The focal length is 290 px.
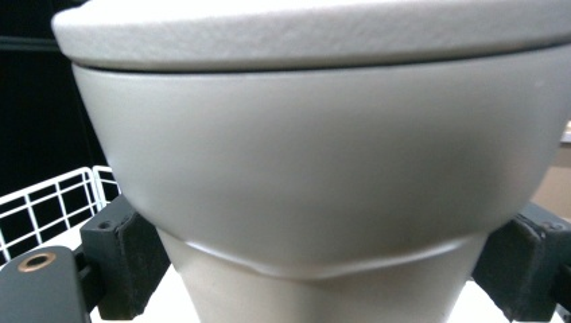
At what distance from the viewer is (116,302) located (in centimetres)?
7.1

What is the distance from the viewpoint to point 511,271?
2.67 inches

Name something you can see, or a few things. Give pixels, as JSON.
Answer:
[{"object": "basket wire", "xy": [46, 205]}, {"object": "container", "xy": [317, 162]}]

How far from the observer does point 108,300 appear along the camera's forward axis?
0.07 m

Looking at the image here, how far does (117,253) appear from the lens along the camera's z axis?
0.219ft

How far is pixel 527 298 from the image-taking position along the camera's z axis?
66 millimetres

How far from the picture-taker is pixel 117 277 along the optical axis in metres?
0.07

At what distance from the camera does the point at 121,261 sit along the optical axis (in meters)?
0.07
